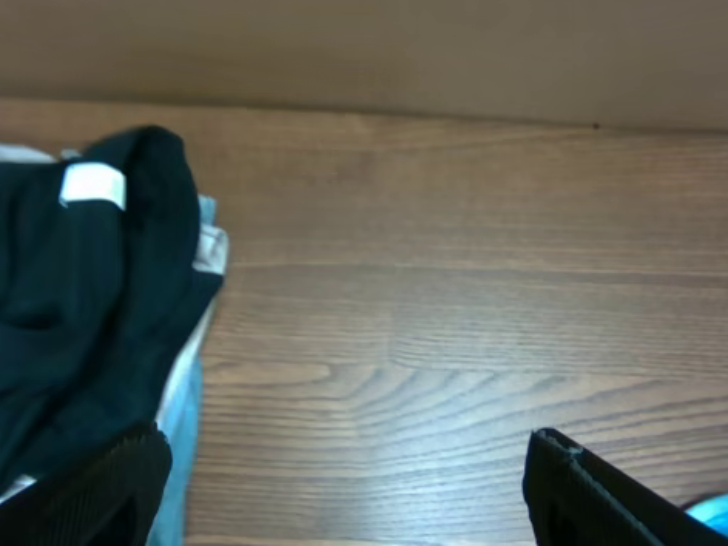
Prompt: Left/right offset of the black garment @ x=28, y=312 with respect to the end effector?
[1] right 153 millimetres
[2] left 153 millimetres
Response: 2

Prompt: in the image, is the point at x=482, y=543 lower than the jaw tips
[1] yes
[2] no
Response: 1

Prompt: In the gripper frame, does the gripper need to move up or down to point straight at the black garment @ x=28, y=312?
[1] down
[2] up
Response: 1

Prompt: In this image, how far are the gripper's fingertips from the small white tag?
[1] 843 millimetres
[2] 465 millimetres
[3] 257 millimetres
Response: 3

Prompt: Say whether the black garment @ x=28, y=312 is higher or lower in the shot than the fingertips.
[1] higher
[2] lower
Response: 1

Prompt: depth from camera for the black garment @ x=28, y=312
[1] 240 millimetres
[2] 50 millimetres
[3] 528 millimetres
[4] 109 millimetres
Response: 1

